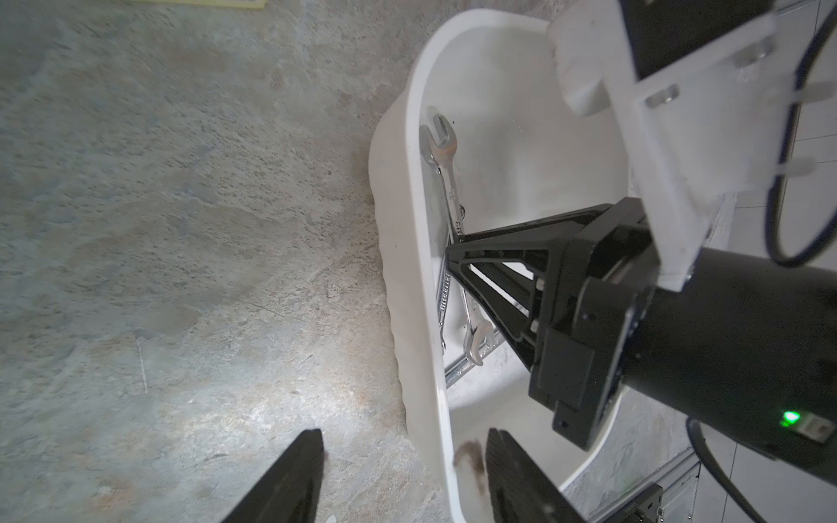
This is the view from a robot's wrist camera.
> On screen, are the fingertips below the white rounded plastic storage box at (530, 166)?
Yes.
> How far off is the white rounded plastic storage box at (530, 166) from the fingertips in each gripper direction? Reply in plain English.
For the jaws to reach the white rounded plastic storage box at (530, 166), they need to travel 8.8 cm right, 5.3 cm up and 16.0 cm forward.
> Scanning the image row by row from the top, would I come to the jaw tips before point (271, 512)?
Yes.
